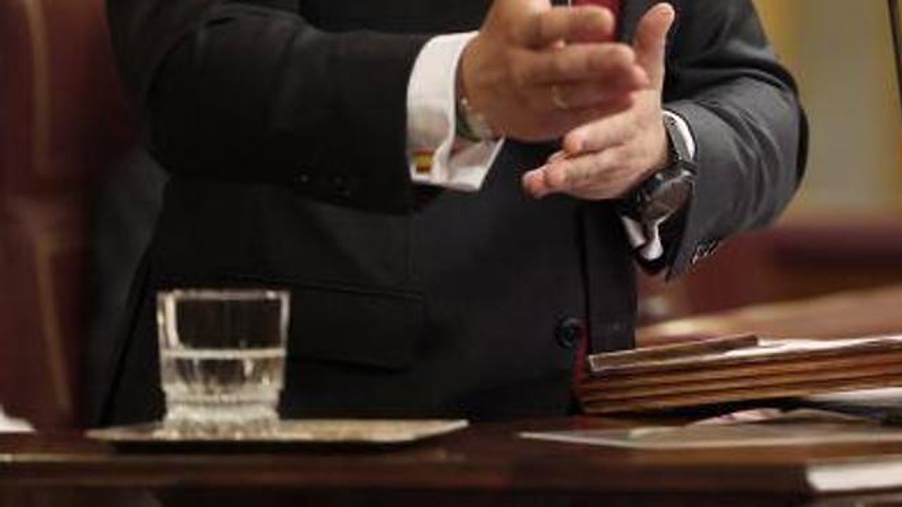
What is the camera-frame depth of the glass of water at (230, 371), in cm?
874.1
